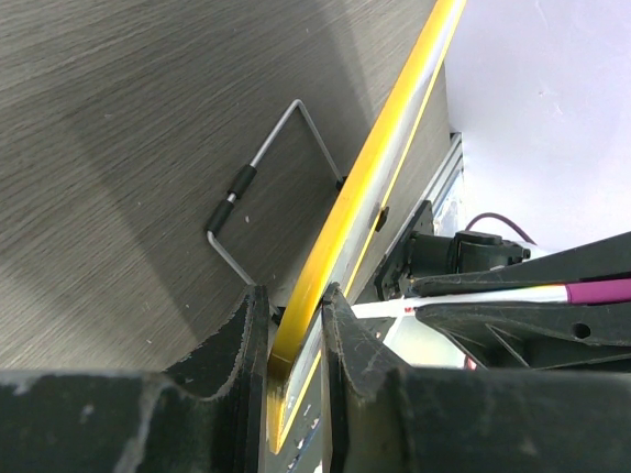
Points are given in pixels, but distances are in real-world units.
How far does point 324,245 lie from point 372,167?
0.093 ft

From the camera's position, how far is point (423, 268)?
1.941ft

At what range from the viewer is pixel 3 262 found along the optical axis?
18.8cm

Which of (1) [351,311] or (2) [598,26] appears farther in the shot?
(2) [598,26]

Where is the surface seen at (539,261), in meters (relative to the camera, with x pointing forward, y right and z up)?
(0.243, 0.125, -0.014)

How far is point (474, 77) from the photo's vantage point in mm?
709

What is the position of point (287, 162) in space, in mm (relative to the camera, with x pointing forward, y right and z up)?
(360, -23, 62)

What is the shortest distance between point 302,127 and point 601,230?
65.8 cm

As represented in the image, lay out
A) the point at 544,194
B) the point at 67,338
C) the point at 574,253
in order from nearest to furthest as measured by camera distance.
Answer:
the point at 67,338 < the point at 574,253 < the point at 544,194

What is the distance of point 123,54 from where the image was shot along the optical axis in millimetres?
226

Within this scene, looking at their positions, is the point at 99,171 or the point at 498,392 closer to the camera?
the point at 498,392

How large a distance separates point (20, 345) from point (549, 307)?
264 millimetres

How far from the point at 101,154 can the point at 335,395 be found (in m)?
0.202

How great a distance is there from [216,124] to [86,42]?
9.4 centimetres

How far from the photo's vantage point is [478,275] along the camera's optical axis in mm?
242

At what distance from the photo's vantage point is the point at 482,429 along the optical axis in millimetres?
32

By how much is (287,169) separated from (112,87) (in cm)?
16.3

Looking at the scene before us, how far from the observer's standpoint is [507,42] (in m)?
0.658

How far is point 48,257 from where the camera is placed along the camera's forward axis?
0.672 ft

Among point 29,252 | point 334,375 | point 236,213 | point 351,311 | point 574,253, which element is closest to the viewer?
point 334,375

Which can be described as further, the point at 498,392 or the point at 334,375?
the point at 334,375

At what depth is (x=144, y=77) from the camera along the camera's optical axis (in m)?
0.238

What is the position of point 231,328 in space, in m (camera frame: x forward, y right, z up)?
(0.103, -0.020, -0.022)
